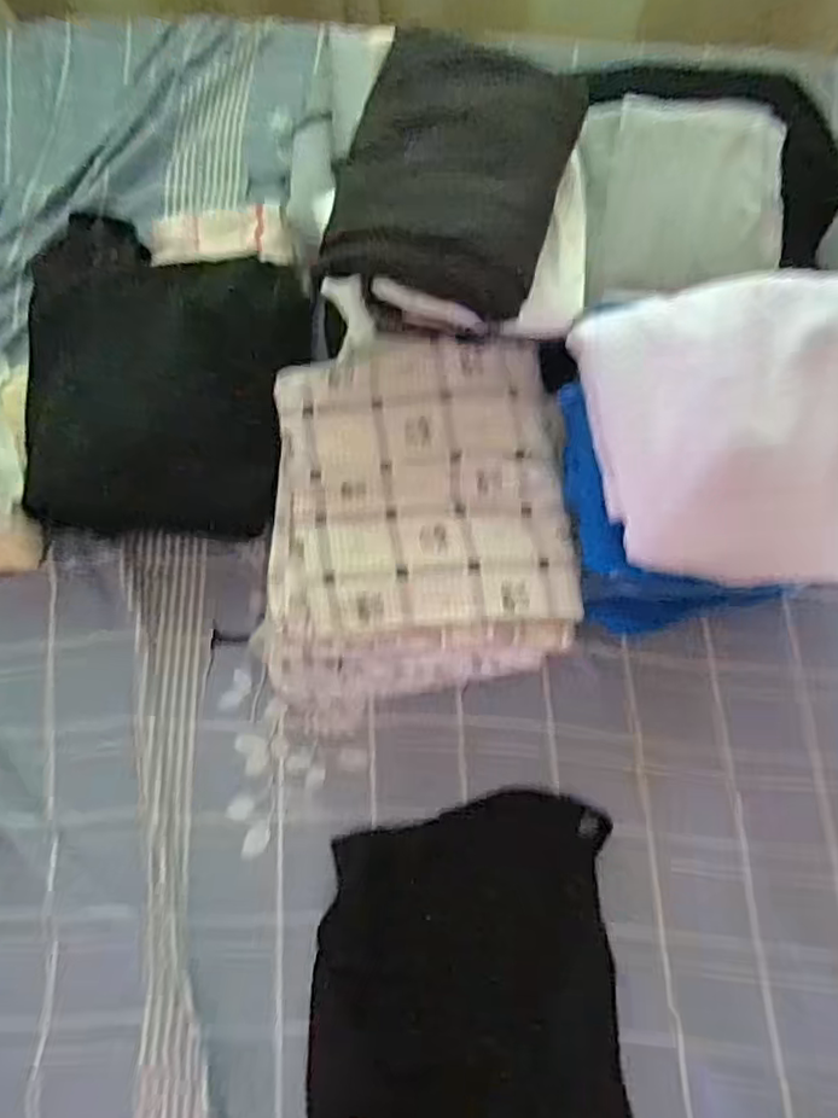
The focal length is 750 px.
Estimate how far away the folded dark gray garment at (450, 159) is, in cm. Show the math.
Endpoints: (492, 49), (414, 293)
Physical span ≈ 21.3 cm
Span in pixels = √((492 − 414)² + (293 − 49)²) = 256 px
Depth = focal length × physical span ÷ span in pixels = 750 × 21.3 ÷ 256 = 62.4 cm
